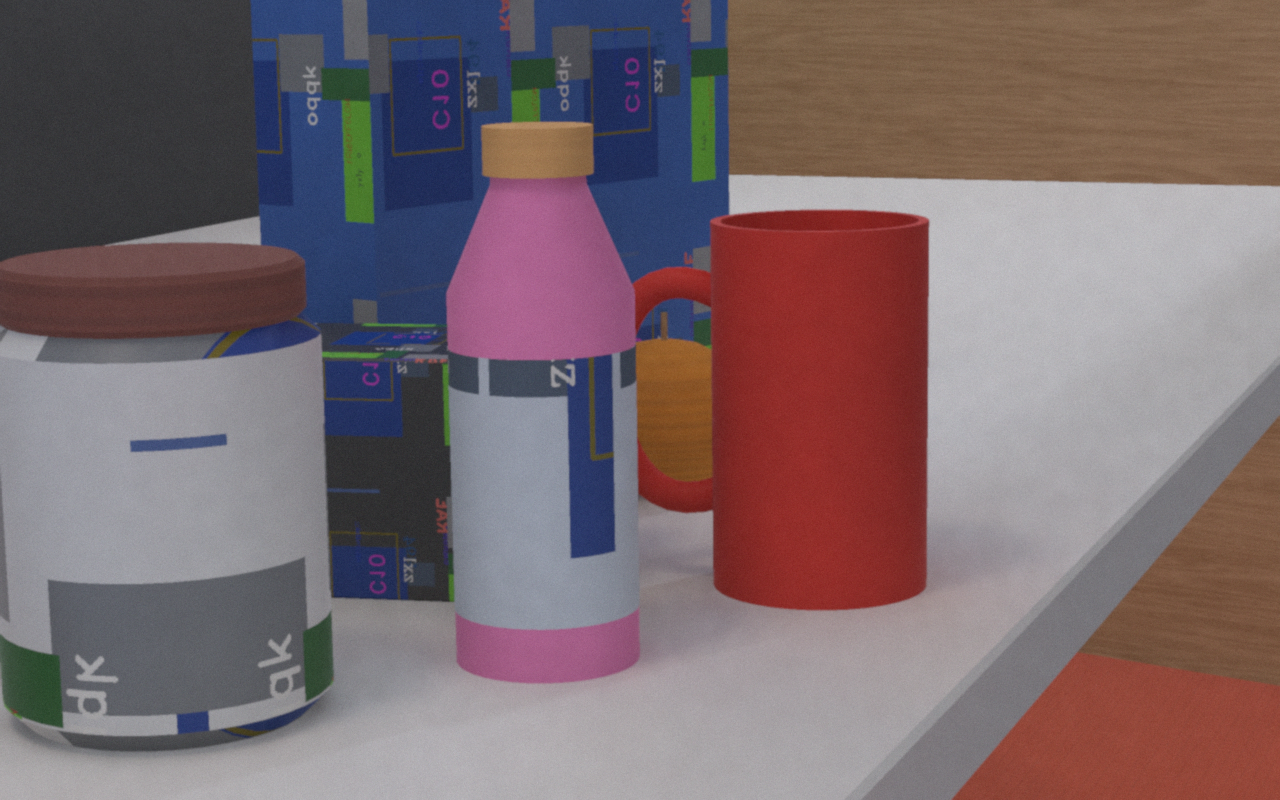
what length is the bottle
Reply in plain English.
About 5.9 in.

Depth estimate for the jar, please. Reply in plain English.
23.1 in or so.

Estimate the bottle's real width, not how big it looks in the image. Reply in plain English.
About 2.0 in.

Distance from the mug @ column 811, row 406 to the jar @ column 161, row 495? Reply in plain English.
roughly 8.3 in

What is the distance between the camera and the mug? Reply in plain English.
Somewhere near 28.1 in.

